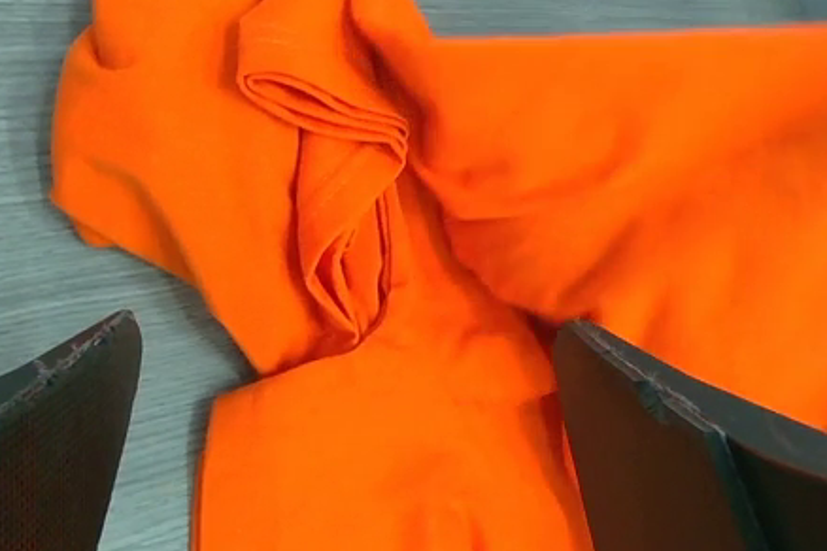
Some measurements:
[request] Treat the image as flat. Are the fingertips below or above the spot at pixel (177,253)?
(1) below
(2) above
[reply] 1
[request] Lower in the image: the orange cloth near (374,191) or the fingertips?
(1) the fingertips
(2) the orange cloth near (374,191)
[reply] 1
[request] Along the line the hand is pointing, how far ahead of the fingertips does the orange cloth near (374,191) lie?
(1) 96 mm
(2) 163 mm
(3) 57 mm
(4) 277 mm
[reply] 1
